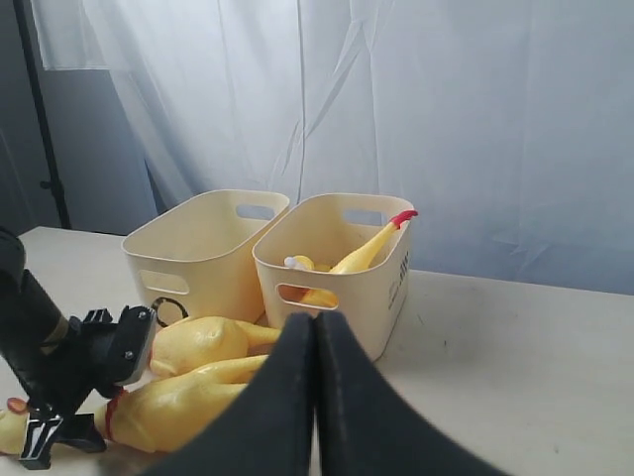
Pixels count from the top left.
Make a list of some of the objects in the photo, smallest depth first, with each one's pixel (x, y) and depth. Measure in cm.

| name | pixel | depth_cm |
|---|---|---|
| beige plastic bin | [318, 228] | 79.0 |
| beige plastic bin | [196, 255] | 81.3 |

